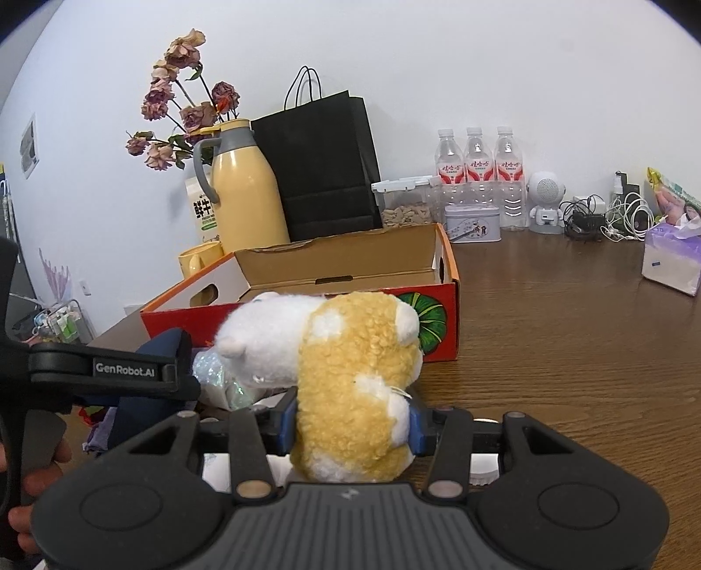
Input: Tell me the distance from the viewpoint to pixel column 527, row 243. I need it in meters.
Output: Approximately 0.531 m.
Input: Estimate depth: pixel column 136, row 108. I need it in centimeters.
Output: Close to 76.6 cm.
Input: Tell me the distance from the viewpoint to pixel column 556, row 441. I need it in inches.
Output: I'd say 2.7 in.
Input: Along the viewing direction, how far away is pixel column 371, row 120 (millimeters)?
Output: Roughly 635 mm.
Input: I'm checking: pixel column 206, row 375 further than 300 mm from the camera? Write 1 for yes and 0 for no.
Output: 0
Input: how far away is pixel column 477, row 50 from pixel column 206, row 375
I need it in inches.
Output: Somewhere around 30.1 in.
